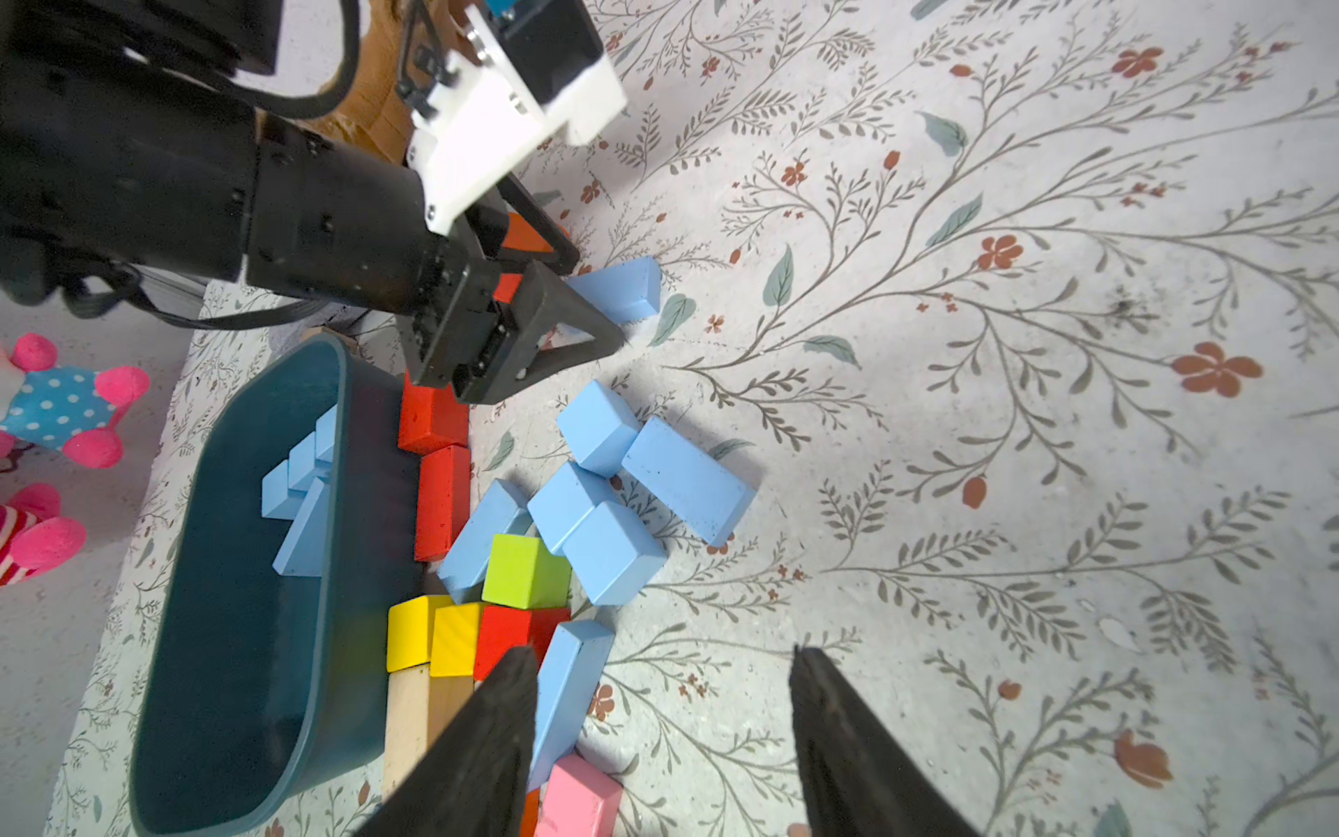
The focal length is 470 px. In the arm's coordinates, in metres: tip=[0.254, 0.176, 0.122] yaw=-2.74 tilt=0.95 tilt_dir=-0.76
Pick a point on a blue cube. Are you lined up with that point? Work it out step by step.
Blue cube: at (597, 423)
Spot straight below the gripper: (804, 645)
Error right in the picture ≈ -0.082 m
Error up in the picture ≈ 0.090 m
Picture right, in the arm's axes = (cos(yaw), sin(yaw)) = (cos(-2.74), sin(-2.74)) = (-0.920, -0.391)
Picture up, in the arm's axes = (-sin(yaw), cos(yaw)) = (0.391, -0.920)
Move = error right × picture right + error up × picture up = -0.082 × (-0.920, -0.391) + 0.090 × (0.391, -0.920) = (0.111, -0.051) m
Target = tip + move = (0.254, 0.176) + (0.111, -0.051) = (0.365, 0.125) m
Distance to move = √(0.111² + (-0.051)²) = 0.122 m
Lined up (within 0.02 m)? 0.122 ≥ 0.02, so no
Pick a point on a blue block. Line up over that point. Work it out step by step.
Blue block: at (667, 463)
Spot straight below the gripper: (804, 645)
Error right in the picture ≈ -0.052 m
Error up in the picture ≈ 0.071 m
Picture right, in the arm's axes = (cos(yaw), sin(yaw)) = (cos(-2.74), sin(-2.74)) = (-0.920, -0.391)
Picture up, in the arm's axes = (-sin(yaw), cos(yaw)) = (0.391, -0.920)
Move = error right × picture right + error up × picture up = -0.052 × (-0.920, -0.391) + 0.071 × (0.391, -0.920) = (0.076, -0.045) m
Target = tip + move = (0.254, 0.176) + (0.076, -0.045) = (0.330, 0.131) m
Distance to move = √(0.076² + (-0.045)²) = 0.088 m
Already lined up (within 0.02 m)? 0.088 ≥ 0.02, so no
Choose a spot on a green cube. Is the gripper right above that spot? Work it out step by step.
Green cube: at (527, 579)
Spot straight below the gripper: (804, 645)
Error right in the picture ≈ -0.118 m
Error up in the picture ≈ 0.024 m
Picture right, in the arm's axes = (cos(yaw), sin(yaw)) = (cos(-2.74), sin(-2.74)) = (-0.920, -0.391)
Picture up, in the arm's axes = (-sin(yaw), cos(yaw)) = (0.391, -0.920)
Move = error right × picture right + error up × picture up = -0.118 × (-0.920, -0.391) + 0.024 × (0.391, -0.920) = (0.118, 0.024) m
Target = tip + move = (0.254, 0.176) + (0.118, 0.024) = (0.372, 0.200) m
Distance to move = √(0.118² + 0.024²) = 0.120 m
Lined up (within 0.02 m)? 0.120 ≥ 0.02, so no
